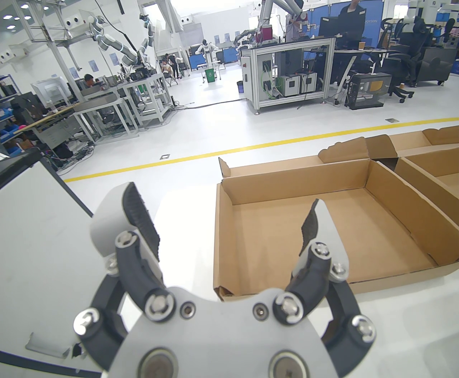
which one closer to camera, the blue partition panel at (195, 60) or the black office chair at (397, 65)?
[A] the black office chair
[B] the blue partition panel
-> A
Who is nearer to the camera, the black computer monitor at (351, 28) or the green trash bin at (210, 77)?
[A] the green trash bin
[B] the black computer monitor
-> B
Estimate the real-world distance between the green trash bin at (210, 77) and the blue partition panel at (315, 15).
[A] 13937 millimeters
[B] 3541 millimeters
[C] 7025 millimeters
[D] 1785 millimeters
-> B
